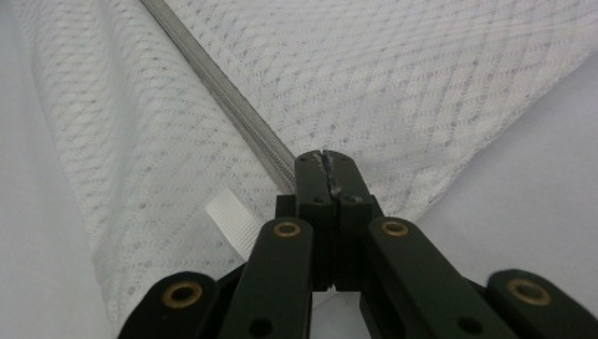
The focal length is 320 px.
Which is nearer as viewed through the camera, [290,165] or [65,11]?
[290,165]

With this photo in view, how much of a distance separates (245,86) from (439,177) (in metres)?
0.08

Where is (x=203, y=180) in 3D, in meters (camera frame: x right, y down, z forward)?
(-0.030, 0.003, 0.102)

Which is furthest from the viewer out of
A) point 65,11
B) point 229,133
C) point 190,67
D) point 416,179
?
point 65,11

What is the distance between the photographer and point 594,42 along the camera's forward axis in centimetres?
11.4

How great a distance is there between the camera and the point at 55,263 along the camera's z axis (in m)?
0.12

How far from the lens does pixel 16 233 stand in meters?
0.13

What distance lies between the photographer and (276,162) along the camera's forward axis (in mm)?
103

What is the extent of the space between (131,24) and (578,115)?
0.20 m

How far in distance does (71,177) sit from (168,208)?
0.162 ft

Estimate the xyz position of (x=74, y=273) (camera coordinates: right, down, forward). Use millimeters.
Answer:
(-84, 39, 119)

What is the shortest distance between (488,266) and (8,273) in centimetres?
17.2

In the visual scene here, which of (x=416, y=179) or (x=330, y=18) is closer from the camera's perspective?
(x=416, y=179)

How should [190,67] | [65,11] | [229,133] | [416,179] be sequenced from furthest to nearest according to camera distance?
1. [65,11]
2. [190,67]
3. [229,133]
4. [416,179]

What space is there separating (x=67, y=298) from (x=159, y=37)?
12.0 cm

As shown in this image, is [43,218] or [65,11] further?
[65,11]

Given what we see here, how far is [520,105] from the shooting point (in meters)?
0.11

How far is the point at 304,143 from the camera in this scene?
0.10 m

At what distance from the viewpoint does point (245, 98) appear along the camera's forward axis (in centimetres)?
12.4

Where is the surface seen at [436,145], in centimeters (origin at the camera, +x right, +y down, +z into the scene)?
(4.7, -0.8, 10.8)

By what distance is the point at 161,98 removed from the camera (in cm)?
12.4

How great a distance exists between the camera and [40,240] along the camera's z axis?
0.13 m

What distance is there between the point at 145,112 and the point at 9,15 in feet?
0.56
